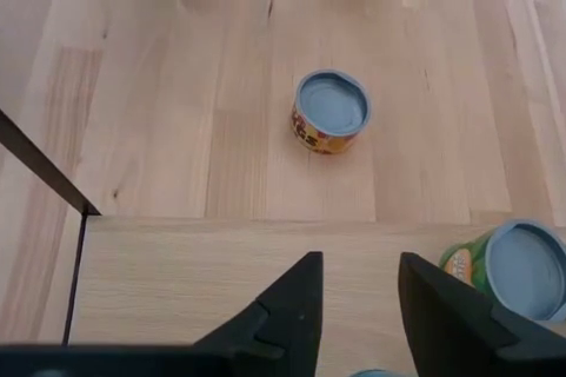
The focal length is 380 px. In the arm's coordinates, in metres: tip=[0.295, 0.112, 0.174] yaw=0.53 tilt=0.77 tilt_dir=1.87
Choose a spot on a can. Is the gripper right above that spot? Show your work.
Can: pixel (331, 113)
Going straight down, the gripper lands at: (284, 332)
Offset right in the image ≈ 0.028 m
Offset up in the image ≈ 0.172 m
Image right, in the arm's axes = (cos(yaw), sin(yaw)) = (cos(0.53), sin(0.53)) = (0.863, 0.506)
Image up, in the arm's axes = (-sin(yaw), cos(yaw)) = (-0.506, 0.863)
Move = offset right × image right + offset up × image up = 0.028 × (0.863, 0.506) + 0.172 × (-0.506, 0.863) = (-0.063, 0.163) m
New position = tip + move = (0.295, 0.112) + (-0.063, 0.163) = (0.232, 0.275) m
Length of the move = √((-0.063)² + 0.163²) = 0.175 m
Lined up (within 0.02 m)? 0.175 ≥ 0.02, so no
